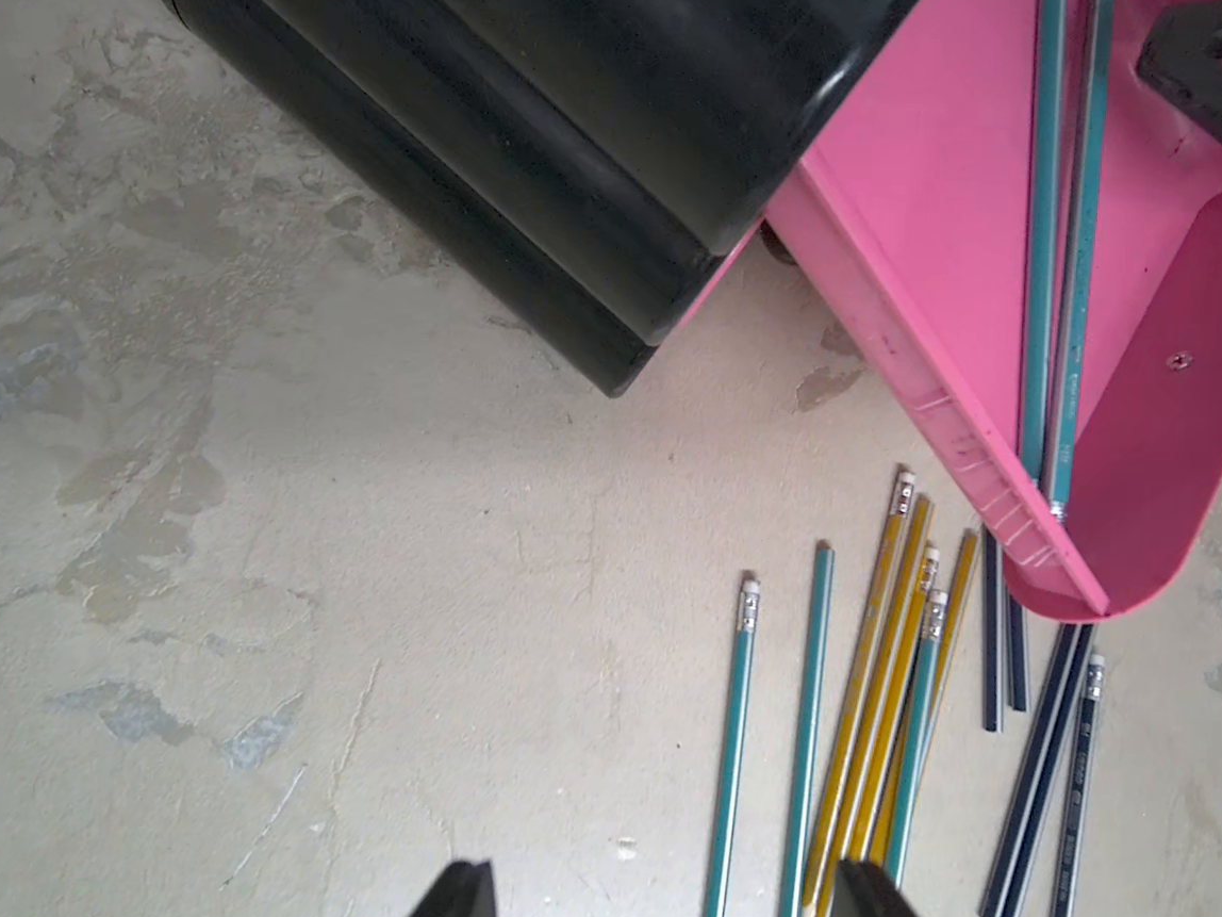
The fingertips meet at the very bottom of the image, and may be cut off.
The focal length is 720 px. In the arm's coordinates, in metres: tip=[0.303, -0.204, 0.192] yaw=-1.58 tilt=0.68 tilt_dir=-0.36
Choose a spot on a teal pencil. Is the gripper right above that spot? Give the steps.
Teal pencil: at (825, 557)
Spot straight below the gripper: (545, 725)
Gap right in the image ≈ 0.110 m
Gap up in the image ≈ 0.059 m
Image right, in the arm's axes = (cos(yaw), sin(yaw)) = (cos(-1.58), sin(-1.58)) = (-0.009, -1.000)
Image up, in the arm's axes = (-sin(yaw), cos(yaw)) = (1.000, -0.009)
Move = gap right × image right + gap up × image up = 0.110 × (-0.009, -1.000) + 0.059 × (1.000, -0.009) = (0.058, -0.111) m
Goal = tip + move = (0.303, -0.204) + (0.058, -0.111) = (0.361, -0.315) m
Length of the move = √(0.058² + (-0.111)²) = 0.125 m
Lined up (within 0.02 m)? 0.125 ≥ 0.02, so no
